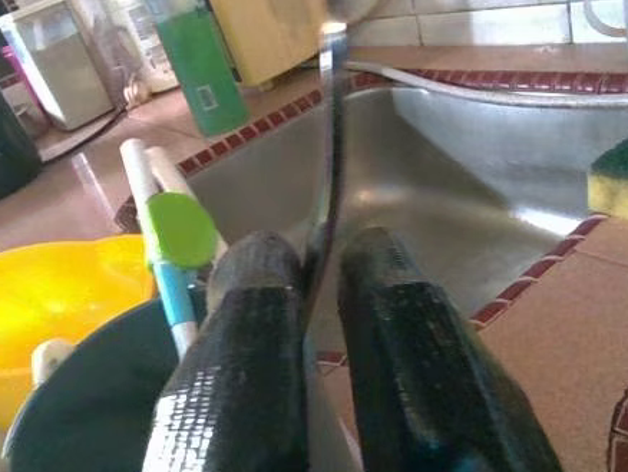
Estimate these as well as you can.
- Would you say point [485, 198] lies more than 10 in from where the camera is?
1: Yes
2: No
- 1
- Checking: how far is point [370, 49] from my camera right now?
1: 29 in
2: 19 in
- 1
- In the actual world, point [177, 250] is how far from point [485, 198]?
1: 39 in
2: 82 in
3: 9 in
4: 19 in
- 4
